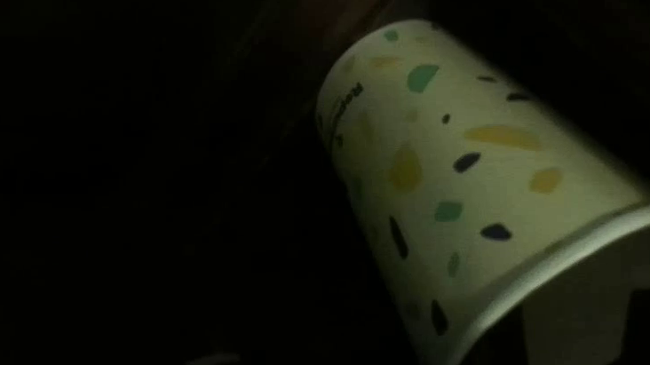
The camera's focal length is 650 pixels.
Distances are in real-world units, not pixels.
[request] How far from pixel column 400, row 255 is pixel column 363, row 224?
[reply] About 2.6 centimetres.
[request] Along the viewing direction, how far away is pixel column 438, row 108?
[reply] Approximately 19.4 centimetres.
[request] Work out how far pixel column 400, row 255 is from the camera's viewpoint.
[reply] Roughly 18.5 centimetres.
